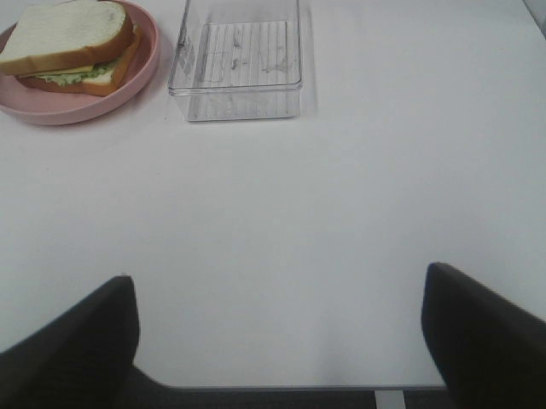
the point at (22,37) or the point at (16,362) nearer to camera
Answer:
Weighing the point at (22,37) against the point at (16,362) for camera distance, the nearer is the point at (16,362).
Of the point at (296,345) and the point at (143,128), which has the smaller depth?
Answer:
Checking the point at (296,345) against the point at (143,128), the one with less depth is the point at (296,345).
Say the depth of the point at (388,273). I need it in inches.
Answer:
The depth of the point at (388,273) is 13.1in.
